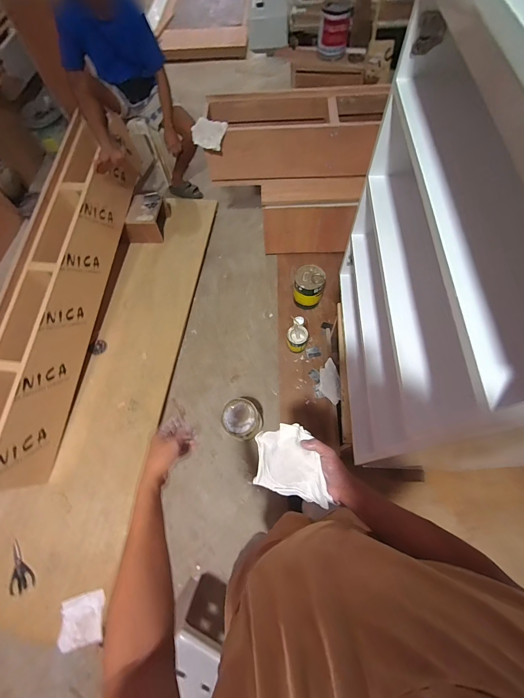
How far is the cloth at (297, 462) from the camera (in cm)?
57.8
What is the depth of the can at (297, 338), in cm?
160.3
